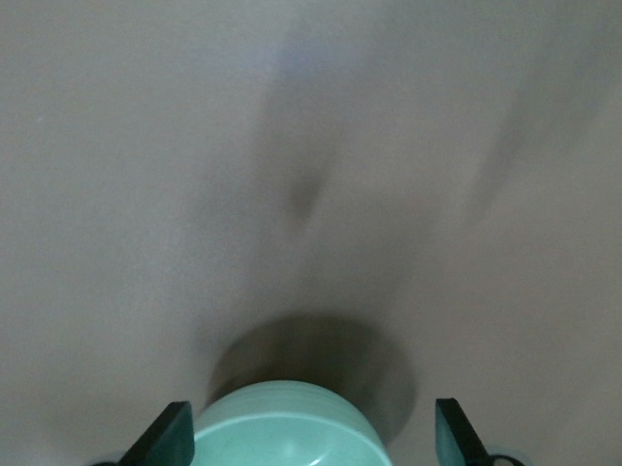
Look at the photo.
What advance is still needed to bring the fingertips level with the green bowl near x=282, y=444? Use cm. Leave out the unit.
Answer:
9
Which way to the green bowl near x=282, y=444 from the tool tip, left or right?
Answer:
left
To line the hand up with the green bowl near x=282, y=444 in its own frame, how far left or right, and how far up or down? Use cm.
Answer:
left 3, down 7
